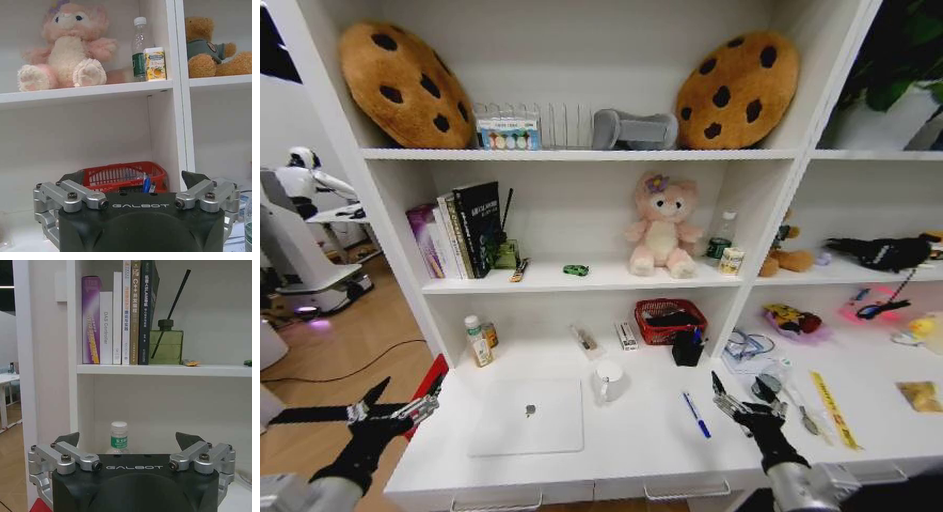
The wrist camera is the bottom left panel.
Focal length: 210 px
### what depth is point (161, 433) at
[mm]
Roughly 719 millimeters.

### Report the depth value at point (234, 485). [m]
0.605 meters from the camera.

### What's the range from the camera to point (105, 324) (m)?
I'd say 0.489 meters.

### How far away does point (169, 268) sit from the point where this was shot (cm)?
Estimated at 63.6 centimeters.

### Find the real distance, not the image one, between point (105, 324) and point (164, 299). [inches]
That's roughly 10.4 inches.

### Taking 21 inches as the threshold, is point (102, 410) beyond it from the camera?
Yes

